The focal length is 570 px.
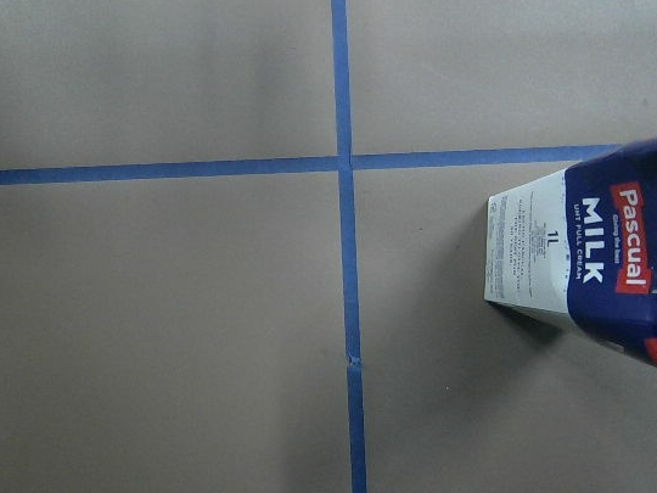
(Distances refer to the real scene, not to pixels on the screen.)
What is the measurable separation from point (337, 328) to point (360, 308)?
0.80 inches

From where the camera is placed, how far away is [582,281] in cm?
26.8

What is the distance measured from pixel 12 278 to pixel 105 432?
12.1 centimetres

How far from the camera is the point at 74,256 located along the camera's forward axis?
375mm

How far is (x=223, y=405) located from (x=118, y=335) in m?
0.085

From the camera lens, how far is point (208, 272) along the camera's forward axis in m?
0.379

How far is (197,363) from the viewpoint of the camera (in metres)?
0.377

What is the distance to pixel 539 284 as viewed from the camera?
0.301 meters

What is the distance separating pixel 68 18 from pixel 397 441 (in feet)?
1.184

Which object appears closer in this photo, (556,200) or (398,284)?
(556,200)

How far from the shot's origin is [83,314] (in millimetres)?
374

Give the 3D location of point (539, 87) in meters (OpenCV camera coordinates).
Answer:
(0.142, -0.108, 0.391)

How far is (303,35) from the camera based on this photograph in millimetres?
385

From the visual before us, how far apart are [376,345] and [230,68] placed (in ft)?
0.691

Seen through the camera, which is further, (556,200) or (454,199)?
(454,199)

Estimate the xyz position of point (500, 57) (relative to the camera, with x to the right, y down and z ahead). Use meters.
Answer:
(0.116, -0.127, 0.391)

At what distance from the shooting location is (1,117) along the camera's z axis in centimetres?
37.5

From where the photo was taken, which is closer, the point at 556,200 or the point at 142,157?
the point at 556,200

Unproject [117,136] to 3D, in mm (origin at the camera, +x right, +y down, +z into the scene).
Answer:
(-142, -74, 378)

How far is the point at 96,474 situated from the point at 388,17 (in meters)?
0.366

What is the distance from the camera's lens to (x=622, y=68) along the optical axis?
1.292ft
